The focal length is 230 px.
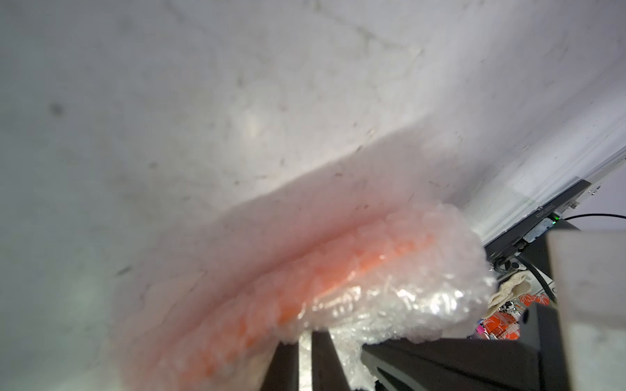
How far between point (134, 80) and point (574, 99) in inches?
6.34

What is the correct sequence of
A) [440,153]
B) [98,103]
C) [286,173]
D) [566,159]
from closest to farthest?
[98,103] < [286,173] < [440,153] < [566,159]

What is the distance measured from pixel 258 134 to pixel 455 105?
0.055 m

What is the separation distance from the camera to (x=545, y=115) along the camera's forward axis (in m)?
0.102

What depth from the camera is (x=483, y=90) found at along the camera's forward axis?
0.222 ft

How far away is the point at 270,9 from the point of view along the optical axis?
0.114 feet

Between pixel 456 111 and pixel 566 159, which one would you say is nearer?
pixel 456 111

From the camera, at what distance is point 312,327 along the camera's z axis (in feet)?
0.284

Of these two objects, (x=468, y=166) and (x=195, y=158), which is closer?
(x=195, y=158)

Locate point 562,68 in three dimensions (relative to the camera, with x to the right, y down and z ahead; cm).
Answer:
(8.6, -4.1, 8.2)

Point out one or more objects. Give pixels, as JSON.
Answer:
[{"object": "bubble wrap", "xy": [393, 309]}]

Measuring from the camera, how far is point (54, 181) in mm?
35

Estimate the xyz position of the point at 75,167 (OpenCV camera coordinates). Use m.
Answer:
(-0.037, -0.004, 0.035)

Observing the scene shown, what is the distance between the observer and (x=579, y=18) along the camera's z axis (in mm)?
68

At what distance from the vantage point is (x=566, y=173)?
0.221 m

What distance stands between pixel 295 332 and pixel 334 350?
17 millimetres

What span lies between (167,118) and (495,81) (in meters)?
0.084

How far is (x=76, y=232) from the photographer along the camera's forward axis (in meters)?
0.041
